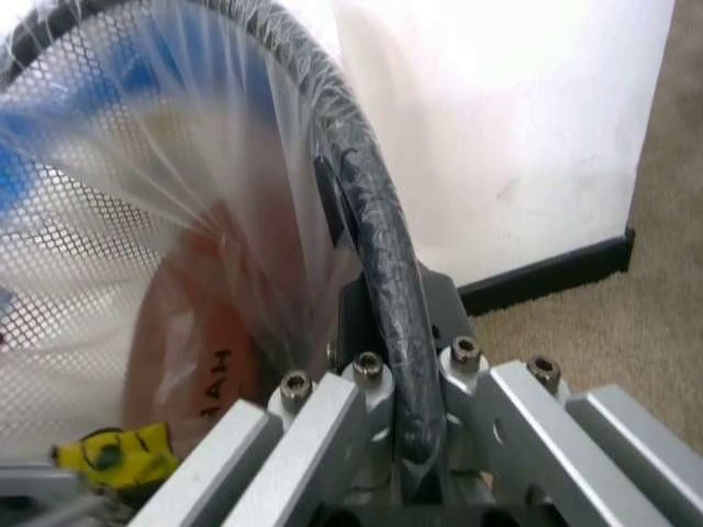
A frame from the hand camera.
- farther item, the spot at pixel x=603, y=271 vs the spot at pixel x=464, y=108: The spot at pixel x=603, y=271.
- the spot at pixel x=668, y=300 or the spot at pixel x=223, y=23 in front: The spot at pixel x=223, y=23.
- lens-to-spot at pixel x=576, y=129 distance: 428 mm.
- the spot at pixel x=52, y=71 camera range: 146 mm.
- sensor-to-spot at pixel x=461, y=171 distance: 443 mm.
